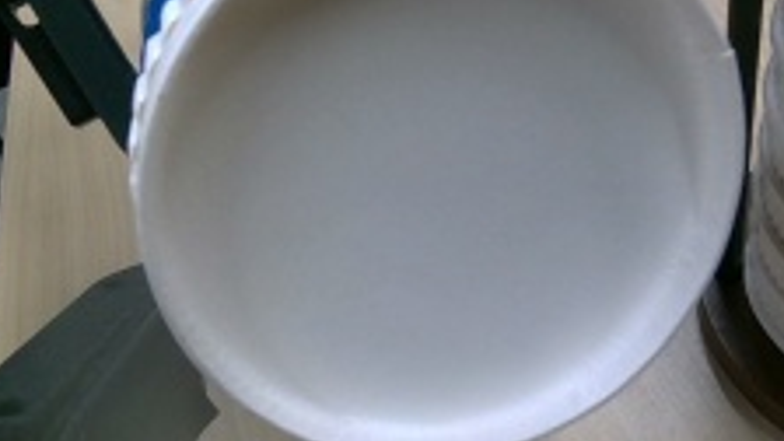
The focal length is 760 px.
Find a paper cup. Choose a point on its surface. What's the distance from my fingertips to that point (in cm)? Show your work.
Where the fingertips would meet: pixel (495, 291), depth ≈ 11.2 cm
Paper cup: pixel (439, 145), depth ≈ 7.5 cm
Forward = object depth − fingertip depth = 7.5 − 11.2 = -3.7 cm
Right of the fingertips ≈ -0.8 cm
Down from the fingertips ≈ -1.7 cm
Total distance = √(forward² + right² + down²) = √((-3.7)² + (-0.8)² + (-1.7)²) = 4.1 cm
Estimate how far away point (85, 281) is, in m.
0.28
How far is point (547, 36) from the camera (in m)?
0.07
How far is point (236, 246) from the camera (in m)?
0.07
